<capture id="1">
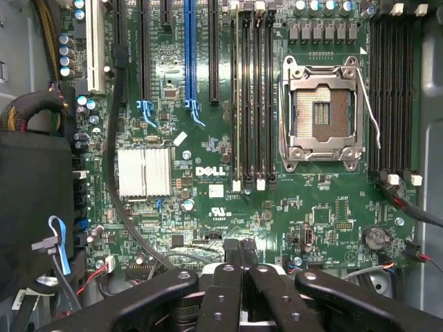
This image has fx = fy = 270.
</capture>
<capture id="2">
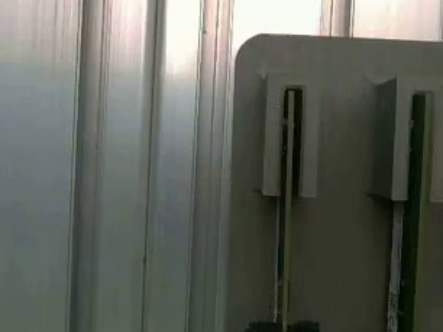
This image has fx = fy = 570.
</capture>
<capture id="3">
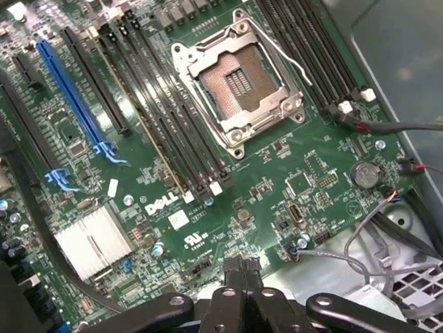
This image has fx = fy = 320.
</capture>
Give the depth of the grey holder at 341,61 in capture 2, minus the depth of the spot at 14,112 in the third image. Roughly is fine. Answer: -6 cm
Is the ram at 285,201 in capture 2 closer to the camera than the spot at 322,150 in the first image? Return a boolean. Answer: true
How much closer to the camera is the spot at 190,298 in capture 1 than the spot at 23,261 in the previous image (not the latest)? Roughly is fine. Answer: 10 cm
